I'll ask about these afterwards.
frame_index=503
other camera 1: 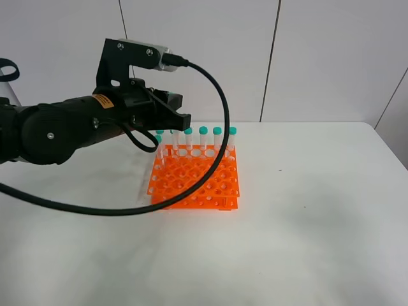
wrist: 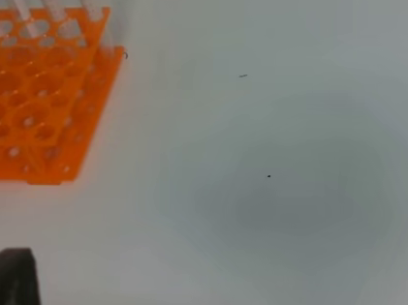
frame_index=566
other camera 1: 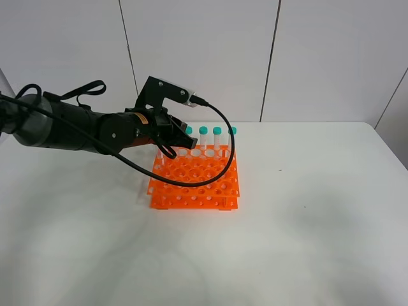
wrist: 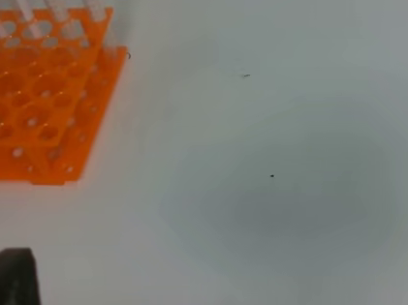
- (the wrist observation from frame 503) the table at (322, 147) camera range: 477 mm
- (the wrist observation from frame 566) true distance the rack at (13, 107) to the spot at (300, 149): 235 mm
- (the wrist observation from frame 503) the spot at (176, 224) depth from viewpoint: 451 mm
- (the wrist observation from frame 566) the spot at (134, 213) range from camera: 465 mm
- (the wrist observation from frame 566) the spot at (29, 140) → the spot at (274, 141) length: 195 mm
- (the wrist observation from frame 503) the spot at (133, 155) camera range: 505 mm
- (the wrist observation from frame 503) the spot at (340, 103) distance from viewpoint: 506 mm
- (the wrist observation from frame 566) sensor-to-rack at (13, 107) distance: 483 mm
